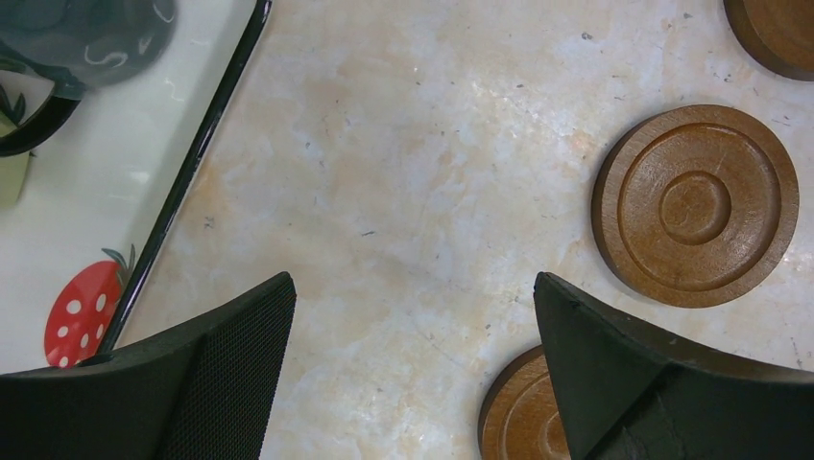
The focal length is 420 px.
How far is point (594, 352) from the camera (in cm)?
10.0
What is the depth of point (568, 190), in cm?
22.7
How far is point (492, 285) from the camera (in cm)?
23.1
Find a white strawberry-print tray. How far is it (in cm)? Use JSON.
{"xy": [77, 224], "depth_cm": 21.3}
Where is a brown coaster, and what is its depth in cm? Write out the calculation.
Pixel: (696, 203)
Edge pixels: (694, 105), (694, 307)
Size in pixels = 307 - 105 = 202 px
Actual size ≈ 10.8 cm
Distance = focal length · actual size / size in pixels = 420 · 10.8 / 202 = 22.5 cm
